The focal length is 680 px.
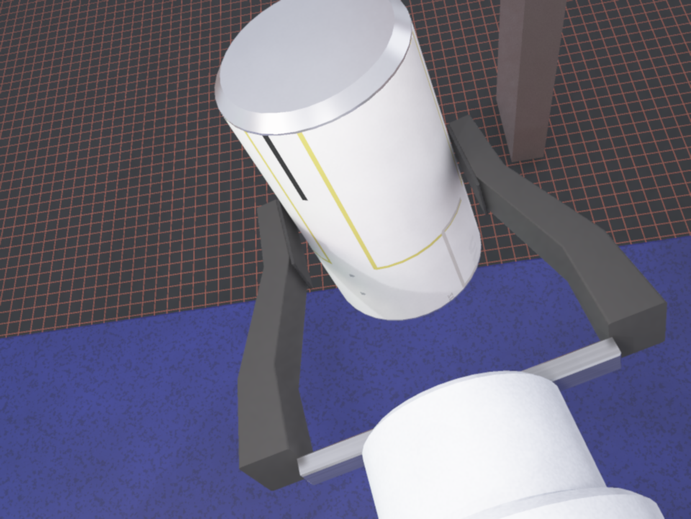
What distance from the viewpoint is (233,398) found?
473mm

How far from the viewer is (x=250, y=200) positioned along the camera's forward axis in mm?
1542

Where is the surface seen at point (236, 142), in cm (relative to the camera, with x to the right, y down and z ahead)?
(-26.0, -27.9, 162.8)

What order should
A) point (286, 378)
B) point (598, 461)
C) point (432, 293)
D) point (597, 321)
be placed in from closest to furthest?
point (597, 321), point (286, 378), point (432, 293), point (598, 461)

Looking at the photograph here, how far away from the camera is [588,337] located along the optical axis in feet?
1.483

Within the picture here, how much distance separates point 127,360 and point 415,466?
38.3 cm

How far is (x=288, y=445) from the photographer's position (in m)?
0.193

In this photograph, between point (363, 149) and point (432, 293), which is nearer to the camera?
point (363, 149)

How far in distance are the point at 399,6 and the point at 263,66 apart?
0.149ft

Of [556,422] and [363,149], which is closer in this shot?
[556,422]

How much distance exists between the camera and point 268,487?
0.685ft

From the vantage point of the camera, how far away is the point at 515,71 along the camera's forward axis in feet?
4.167

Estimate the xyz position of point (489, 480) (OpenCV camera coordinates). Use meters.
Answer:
(0.032, 0.049, 0.152)

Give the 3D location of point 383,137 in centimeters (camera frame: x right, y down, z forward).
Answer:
(1.1, -3.7, 20.5)

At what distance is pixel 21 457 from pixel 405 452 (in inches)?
16.00

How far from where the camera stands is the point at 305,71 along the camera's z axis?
20.3cm

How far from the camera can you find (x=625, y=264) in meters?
0.189

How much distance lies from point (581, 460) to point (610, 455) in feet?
0.936

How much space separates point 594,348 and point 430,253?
3.19 inches

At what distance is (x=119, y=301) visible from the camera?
147.4cm

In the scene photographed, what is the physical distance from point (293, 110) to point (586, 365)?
10.7 centimetres

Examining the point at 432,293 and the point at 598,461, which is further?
the point at 598,461

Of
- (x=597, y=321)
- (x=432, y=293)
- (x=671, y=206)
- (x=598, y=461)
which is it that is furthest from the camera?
(x=671, y=206)
